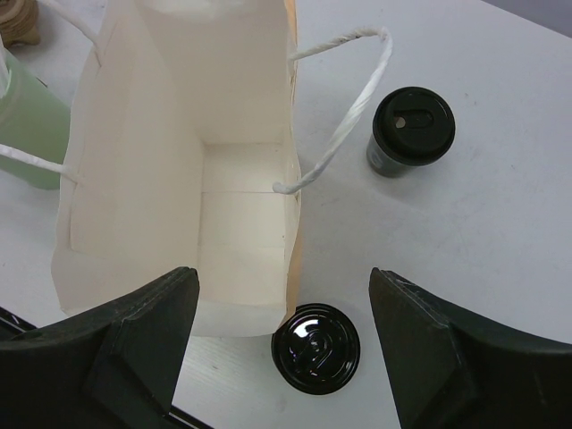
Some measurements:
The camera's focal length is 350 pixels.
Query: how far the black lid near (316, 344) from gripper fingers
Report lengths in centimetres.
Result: Roughly 25.6 cm
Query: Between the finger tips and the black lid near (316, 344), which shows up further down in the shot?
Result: The black lid near (316, 344)
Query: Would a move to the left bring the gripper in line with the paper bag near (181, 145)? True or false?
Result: True
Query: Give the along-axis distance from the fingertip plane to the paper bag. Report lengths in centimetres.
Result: Roughly 20.7 cm
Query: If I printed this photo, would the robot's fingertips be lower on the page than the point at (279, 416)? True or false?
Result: False
